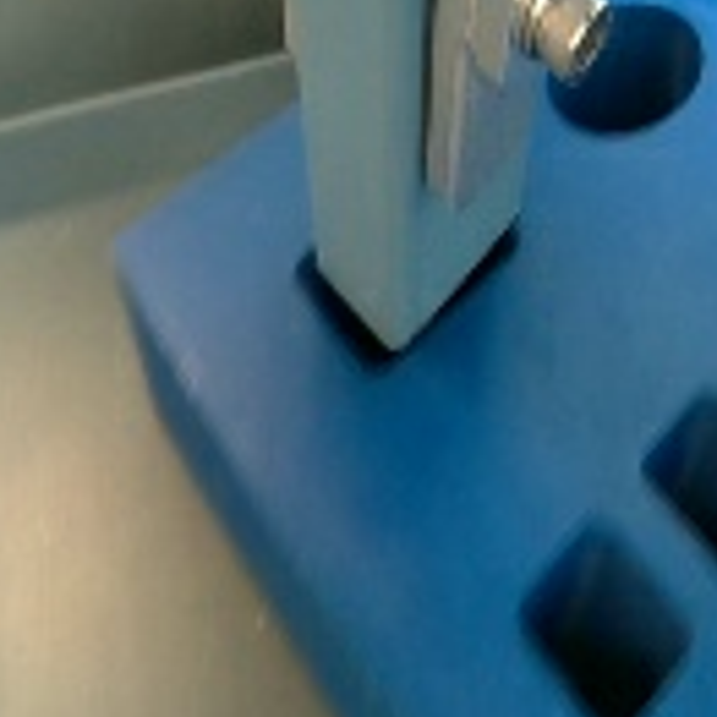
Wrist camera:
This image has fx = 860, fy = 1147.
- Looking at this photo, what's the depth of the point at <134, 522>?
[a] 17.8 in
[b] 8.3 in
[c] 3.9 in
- b
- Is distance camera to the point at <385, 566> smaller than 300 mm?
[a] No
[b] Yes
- b
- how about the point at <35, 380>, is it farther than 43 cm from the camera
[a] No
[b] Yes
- a
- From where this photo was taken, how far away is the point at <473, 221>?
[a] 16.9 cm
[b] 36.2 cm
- a
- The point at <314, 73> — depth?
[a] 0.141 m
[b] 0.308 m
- a
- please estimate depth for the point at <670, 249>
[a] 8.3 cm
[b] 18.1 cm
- b
